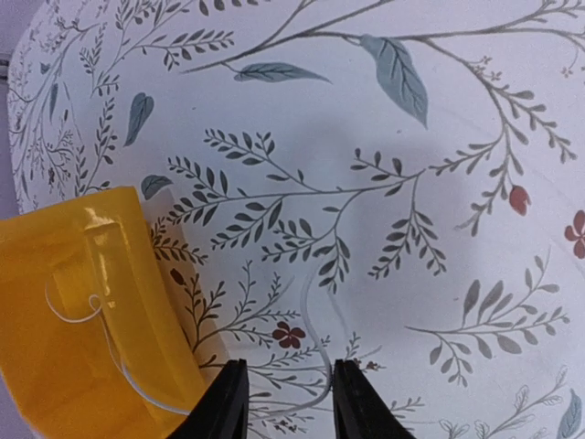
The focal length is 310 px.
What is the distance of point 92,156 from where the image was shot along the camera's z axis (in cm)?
16.8

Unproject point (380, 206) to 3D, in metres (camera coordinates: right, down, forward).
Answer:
(0.033, -0.003, 0.108)

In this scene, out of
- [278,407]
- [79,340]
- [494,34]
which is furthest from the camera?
[79,340]

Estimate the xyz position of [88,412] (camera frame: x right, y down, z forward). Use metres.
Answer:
(-0.137, 0.134, 0.152)

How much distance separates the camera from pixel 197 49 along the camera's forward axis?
0.13 meters

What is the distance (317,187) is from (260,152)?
0.03 m

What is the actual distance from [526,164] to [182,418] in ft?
0.55

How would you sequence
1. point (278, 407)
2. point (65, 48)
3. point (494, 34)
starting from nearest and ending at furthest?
1. point (494, 34)
2. point (278, 407)
3. point (65, 48)

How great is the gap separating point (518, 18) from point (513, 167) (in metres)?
0.06

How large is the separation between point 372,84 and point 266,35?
50mm

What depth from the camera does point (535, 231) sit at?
0.09 m

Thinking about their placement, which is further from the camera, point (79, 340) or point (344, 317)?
point (79, 340)

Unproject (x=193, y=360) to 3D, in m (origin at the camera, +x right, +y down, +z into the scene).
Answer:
(-0.043, 0.065, 0.124)

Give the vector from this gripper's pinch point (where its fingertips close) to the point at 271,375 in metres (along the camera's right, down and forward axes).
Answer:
(-0.009, 0.025, 0.043)

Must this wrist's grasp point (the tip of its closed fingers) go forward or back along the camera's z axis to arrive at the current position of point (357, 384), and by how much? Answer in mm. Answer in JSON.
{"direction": "back", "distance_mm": 19}

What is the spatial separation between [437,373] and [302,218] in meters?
0.09

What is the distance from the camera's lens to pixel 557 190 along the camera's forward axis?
0.269 ft

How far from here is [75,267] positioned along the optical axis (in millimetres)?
187

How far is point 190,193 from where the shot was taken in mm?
140

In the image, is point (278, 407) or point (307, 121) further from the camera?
point (278, 407)

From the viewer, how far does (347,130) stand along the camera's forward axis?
10.9 centimetres

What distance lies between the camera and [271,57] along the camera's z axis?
116mm

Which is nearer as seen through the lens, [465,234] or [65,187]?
[465,234]

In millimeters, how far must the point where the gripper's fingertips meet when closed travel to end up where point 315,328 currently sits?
33

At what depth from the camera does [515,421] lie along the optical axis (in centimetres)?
9.4

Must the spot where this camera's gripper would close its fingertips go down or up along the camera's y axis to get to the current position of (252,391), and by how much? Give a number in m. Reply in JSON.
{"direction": "down", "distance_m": 0.039}

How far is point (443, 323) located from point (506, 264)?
32mm
